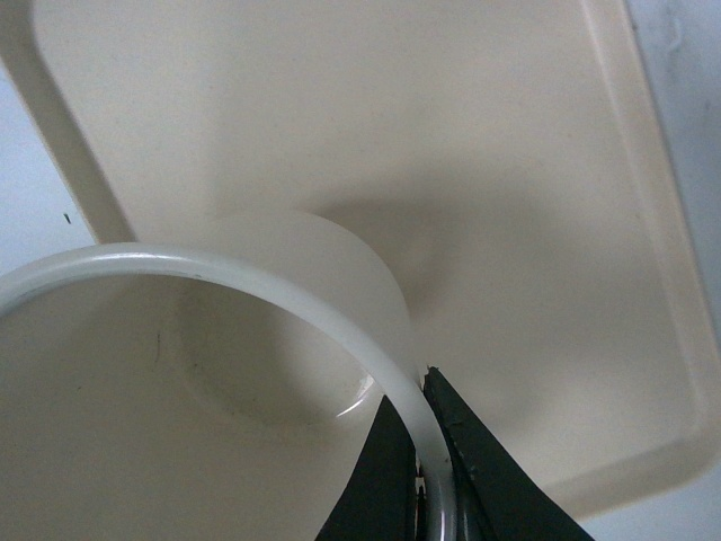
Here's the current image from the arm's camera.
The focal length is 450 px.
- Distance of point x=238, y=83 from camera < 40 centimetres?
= yep
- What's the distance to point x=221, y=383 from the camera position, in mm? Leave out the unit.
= 172
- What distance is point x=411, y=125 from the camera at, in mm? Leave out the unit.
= 177
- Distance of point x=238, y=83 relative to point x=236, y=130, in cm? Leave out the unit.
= 1.8
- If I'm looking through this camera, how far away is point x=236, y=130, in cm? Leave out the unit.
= 17.8
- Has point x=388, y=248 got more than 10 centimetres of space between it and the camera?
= yep
